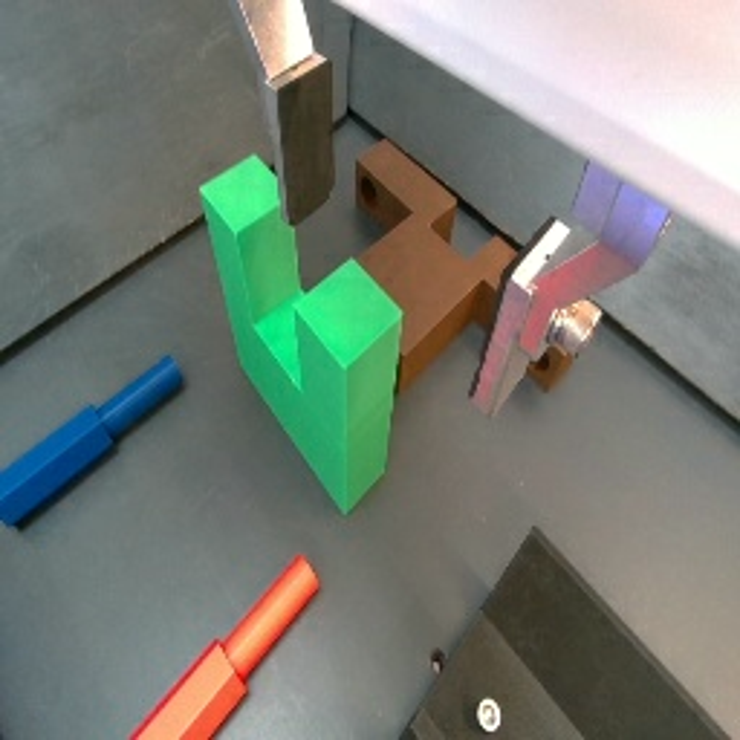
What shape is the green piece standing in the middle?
It is a blocky U shape with two upright arms.
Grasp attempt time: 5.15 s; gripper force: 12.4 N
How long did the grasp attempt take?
The grasp attempt took 5.15 s.
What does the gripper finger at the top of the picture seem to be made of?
It seems to be made of metal.
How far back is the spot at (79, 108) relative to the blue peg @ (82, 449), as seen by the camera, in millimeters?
Looks like 49 mm.
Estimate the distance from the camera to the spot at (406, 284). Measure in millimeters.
Approximately 274 mm.
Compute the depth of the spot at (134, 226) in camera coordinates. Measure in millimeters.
Its depth is about 308 mm.
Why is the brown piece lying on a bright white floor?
The floor is actually dark grey.
